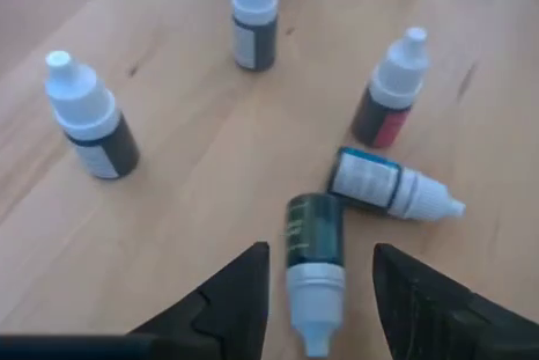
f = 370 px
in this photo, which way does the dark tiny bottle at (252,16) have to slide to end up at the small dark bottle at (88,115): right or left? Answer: Left
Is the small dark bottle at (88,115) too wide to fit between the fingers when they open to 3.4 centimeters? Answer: No
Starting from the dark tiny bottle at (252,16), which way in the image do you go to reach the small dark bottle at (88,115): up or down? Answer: Down
